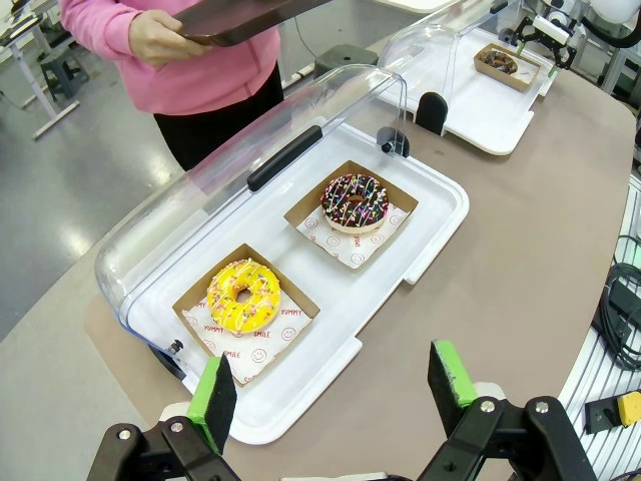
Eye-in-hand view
Depth-wise, of the donut box at x=522, y=79 and the yellow donut, the nearer is the yellow donut.
To fit around the yellow donut, the fingers should spread 92 mm.
